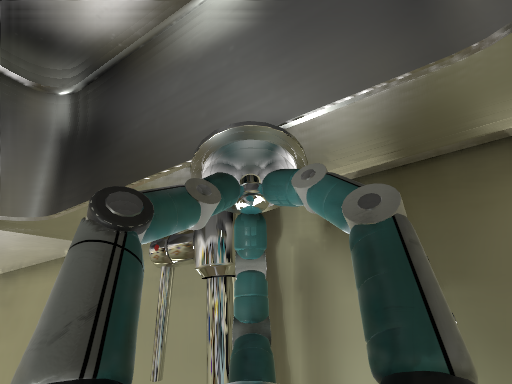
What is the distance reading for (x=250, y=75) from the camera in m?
0.19

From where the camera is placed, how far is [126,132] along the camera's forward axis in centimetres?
25.1

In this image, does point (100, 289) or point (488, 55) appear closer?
point (100, 289)

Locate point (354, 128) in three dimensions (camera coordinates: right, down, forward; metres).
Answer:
(0.068, -0.044, 0.173)

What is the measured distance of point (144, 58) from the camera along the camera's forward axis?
27.2 centimetres

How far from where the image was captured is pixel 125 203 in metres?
0.08

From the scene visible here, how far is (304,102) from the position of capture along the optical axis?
162mm

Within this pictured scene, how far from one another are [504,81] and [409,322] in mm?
171

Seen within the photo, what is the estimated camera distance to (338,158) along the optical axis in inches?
8.22

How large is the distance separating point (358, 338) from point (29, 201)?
0.37 metres

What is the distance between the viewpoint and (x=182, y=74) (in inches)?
9.15

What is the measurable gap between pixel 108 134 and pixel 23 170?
0.12 metres

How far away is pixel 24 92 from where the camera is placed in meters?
0.31

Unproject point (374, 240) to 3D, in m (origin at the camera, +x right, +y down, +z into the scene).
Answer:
(0.032, 0.013, 0.067)

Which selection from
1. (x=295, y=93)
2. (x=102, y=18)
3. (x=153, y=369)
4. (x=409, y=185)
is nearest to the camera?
(x=295, y=93)

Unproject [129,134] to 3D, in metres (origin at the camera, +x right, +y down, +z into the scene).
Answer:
(-0.125, -0.057, 0.248)

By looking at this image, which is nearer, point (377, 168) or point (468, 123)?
point (468, 123)

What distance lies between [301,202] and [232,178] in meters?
0.04

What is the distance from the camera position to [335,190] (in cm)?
9.0

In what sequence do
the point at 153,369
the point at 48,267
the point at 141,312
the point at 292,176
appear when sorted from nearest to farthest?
the point at 292,176
the point at 153,369
the point at 141,312
the point at 48,267

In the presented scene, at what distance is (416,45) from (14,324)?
71.2cm

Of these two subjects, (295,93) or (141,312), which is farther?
(141,312)

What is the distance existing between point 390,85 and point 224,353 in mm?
203
